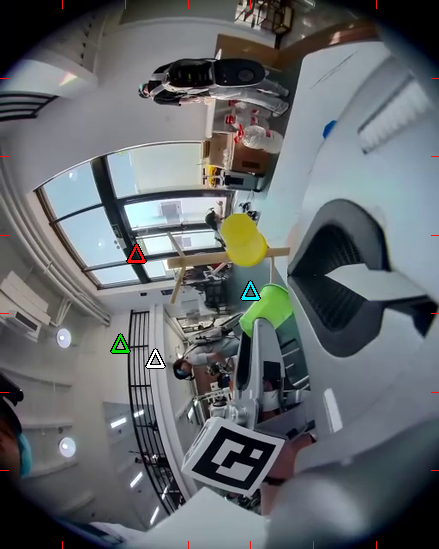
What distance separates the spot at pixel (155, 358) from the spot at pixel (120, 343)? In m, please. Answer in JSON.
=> {"estimate_m": 1.51}
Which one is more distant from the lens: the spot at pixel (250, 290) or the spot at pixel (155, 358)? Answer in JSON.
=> {"estimate": "spot at pixel (155, 358)"}
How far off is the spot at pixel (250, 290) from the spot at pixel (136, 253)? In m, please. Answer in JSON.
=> {"estimate_m": 2.86}
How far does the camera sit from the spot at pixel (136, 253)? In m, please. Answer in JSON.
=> {"estimate_m": 2.91}
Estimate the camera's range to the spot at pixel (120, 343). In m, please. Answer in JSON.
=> {"estimate_m": 3.39}
